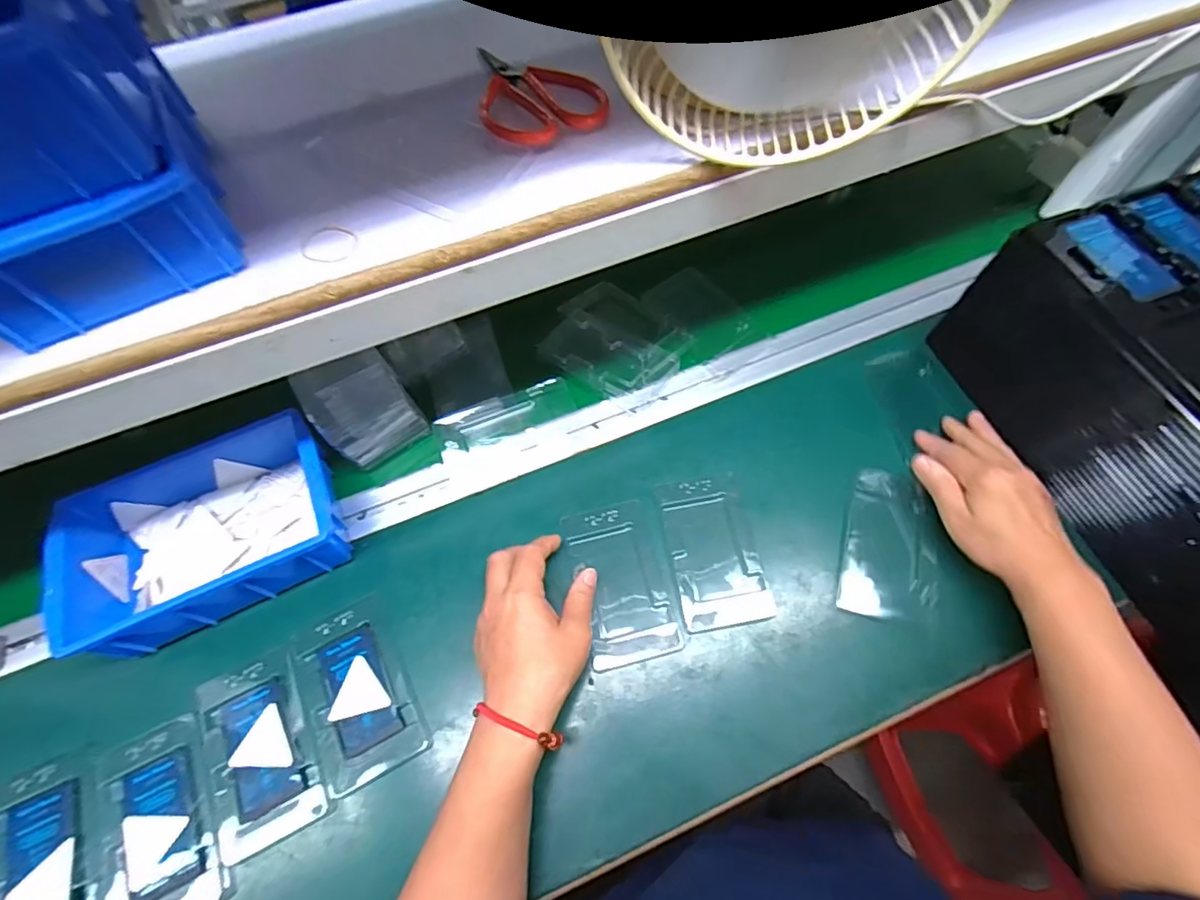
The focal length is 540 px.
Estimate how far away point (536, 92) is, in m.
0.370
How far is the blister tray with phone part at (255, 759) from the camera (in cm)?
40.1
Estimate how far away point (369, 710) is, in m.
0.410
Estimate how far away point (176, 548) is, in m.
0.419
